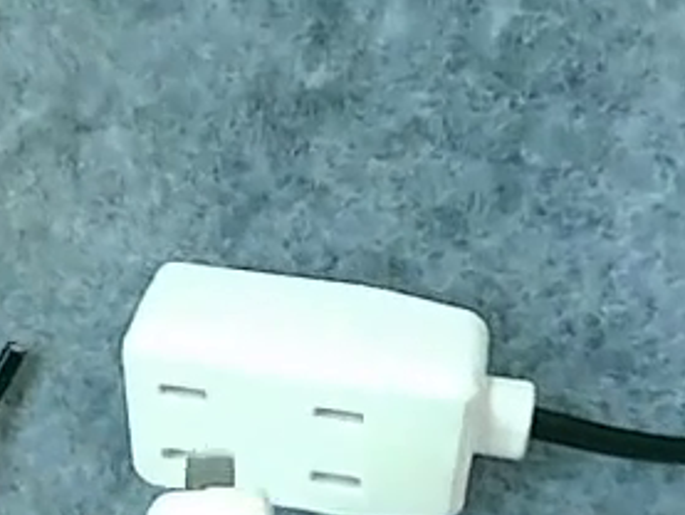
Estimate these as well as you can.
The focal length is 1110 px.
Question: Report the point-to-point distance between the spot at column 659, row 451 and the white outlet block near column 305, row 399. Roughly is fine.
Answer: 2 in

Question: Report the point-to-point distance between the spot at column 616, row 481 and the spot at column 90, row 144. Roughly is fine.
Answer: 4 in

Question: Report the point-to-point distance between the spot at column 409, row 122 and the spot at column 60, row 231. Roughly is fine.
Answer: 2 in

Question: Report the point-to-point distance between the spot at column 268, row 134 and the spot at column 547, row 355. Roughly is fine.
Answer: 2 in

